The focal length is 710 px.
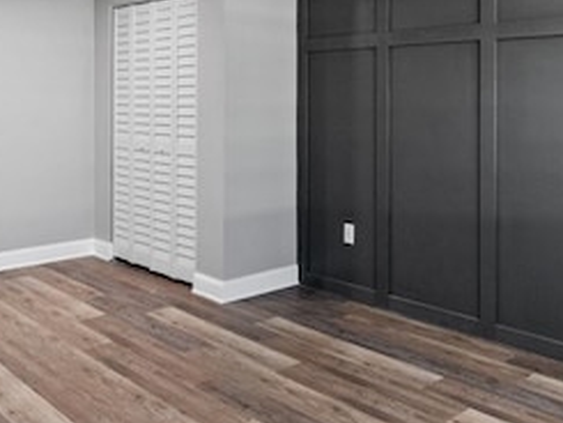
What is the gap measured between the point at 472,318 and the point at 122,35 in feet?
11.8

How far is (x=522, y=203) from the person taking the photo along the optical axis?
3919 millimetres

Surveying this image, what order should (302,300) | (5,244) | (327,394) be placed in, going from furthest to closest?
(5,244) > (302,300) > (327,394)

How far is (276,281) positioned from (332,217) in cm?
63

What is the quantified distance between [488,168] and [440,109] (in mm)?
499

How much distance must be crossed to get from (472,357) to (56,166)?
387cm

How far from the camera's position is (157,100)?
18.1 feet

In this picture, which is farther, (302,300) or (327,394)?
(302,300)

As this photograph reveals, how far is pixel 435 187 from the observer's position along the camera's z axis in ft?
14.3

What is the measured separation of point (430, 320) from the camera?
14.7 feet

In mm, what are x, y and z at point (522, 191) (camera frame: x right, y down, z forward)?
(1357, -116, 3909)

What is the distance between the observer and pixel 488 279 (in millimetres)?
4134

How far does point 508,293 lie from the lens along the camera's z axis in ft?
13.3

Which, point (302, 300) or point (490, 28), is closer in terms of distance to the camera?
point (490, 28)

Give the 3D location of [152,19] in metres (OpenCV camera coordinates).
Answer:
(-1.00, -1.51, 5.48)

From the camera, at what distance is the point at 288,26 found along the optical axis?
5.09 meters

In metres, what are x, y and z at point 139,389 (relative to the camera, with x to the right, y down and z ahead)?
(-0.67, 0.83, 3.60)

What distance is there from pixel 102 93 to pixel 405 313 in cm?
328

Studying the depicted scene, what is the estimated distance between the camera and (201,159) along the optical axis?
5.07m

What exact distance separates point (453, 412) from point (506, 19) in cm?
211

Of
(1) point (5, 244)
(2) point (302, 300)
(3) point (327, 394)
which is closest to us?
(3) point (327, 394)

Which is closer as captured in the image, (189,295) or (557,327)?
(557,327)

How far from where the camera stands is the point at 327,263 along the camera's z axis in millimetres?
5180
